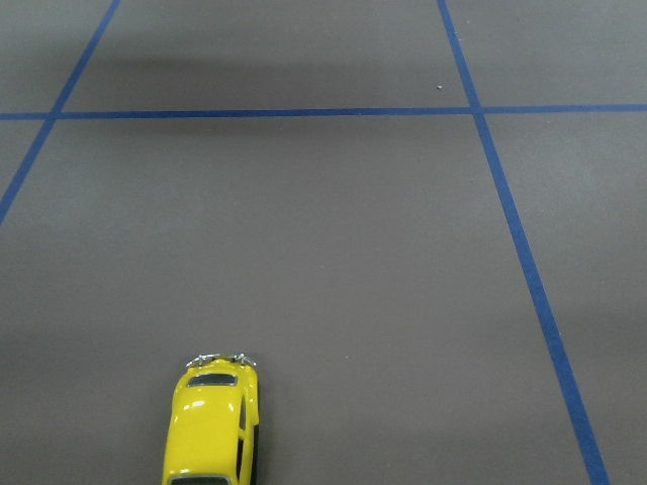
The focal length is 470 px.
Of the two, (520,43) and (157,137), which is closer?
(157,137)

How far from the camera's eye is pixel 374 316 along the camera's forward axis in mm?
305

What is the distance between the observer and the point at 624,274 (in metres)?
0.323

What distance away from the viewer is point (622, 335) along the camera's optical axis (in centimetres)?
29.4

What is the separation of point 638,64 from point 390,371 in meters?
0.430

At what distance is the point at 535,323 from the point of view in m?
0.301

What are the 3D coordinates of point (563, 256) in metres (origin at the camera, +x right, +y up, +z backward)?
(0.171, -0.011, -0.332)

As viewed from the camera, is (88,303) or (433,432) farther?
(88,303)

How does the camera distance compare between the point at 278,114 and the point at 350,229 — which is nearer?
the point at 350,229

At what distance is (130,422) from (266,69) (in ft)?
1.169

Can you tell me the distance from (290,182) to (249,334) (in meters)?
0.137

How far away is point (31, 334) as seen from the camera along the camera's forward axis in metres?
0.299

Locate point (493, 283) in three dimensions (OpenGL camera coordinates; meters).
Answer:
(0.117, -0.029, -0.320)

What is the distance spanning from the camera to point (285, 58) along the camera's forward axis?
492 mm

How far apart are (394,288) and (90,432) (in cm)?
20.3

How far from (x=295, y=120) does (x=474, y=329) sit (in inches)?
9.62

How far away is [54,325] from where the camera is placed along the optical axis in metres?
0.303

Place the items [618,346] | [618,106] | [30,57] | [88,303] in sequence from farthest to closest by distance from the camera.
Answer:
[30,57]
[618,106]
[88,303]
[618,346]

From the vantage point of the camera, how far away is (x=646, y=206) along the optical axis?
0.360 m

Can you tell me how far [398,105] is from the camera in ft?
1.443

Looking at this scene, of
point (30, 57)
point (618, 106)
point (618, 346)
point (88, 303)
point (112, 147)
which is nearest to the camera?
point (618, 346)

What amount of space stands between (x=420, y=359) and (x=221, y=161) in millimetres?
230

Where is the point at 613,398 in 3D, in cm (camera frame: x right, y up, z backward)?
(16.9, -9.2, -27.1)
